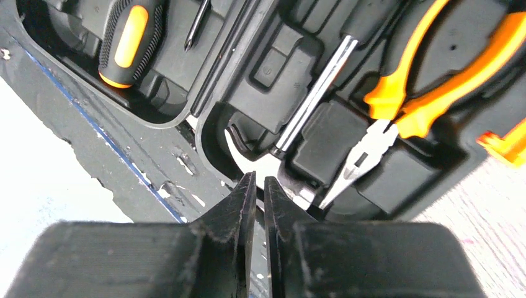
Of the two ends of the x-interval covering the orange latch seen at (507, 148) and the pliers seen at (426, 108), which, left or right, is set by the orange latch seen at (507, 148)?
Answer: right
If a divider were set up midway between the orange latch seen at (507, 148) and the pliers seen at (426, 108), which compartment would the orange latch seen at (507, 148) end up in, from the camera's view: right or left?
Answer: right
